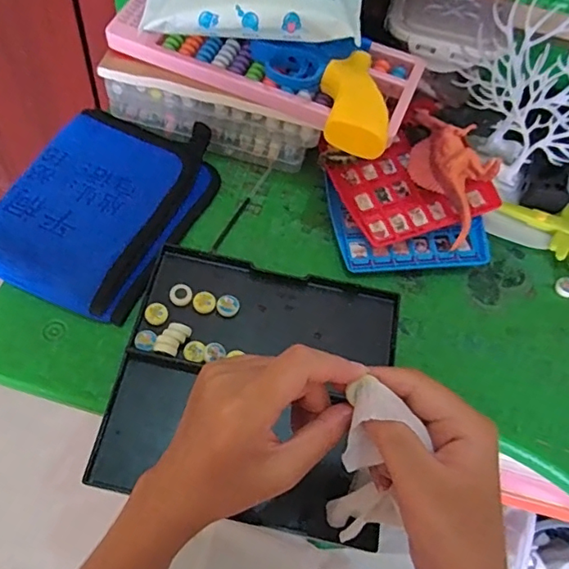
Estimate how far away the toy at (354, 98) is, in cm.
39.5
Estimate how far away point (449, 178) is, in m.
0.43
